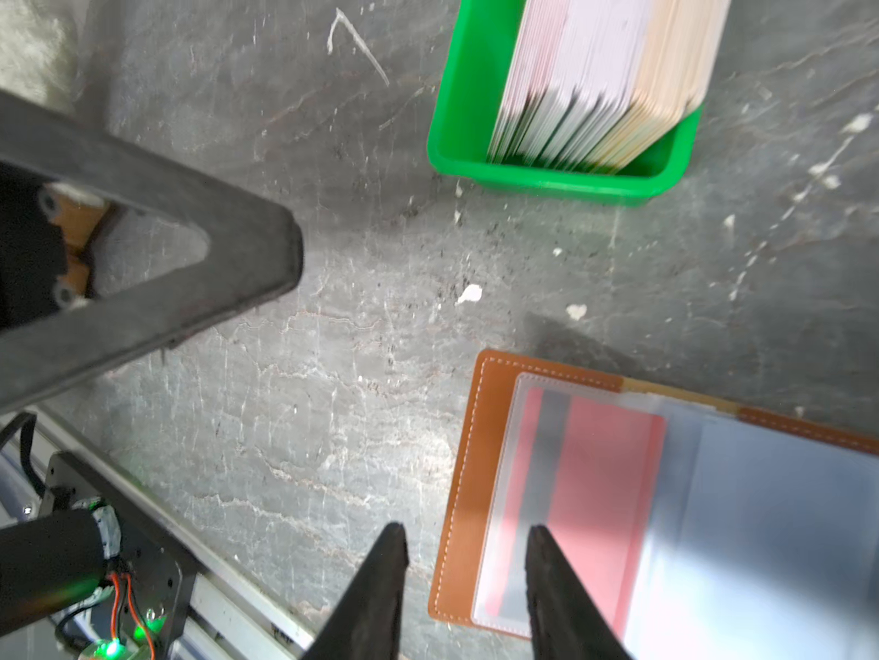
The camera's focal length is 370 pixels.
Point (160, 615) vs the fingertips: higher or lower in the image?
Lower

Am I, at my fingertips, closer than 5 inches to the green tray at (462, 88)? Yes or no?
No

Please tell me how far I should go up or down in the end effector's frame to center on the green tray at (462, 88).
Up by 4.1 inches

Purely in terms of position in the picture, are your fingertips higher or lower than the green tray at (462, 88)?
Lower

